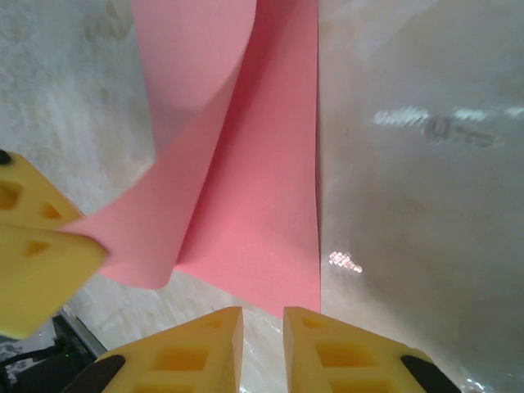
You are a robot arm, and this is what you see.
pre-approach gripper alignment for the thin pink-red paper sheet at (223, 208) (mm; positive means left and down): (17, -9)
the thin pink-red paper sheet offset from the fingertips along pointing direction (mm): 54
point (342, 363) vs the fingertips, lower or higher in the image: lower
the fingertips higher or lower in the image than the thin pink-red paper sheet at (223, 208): lower
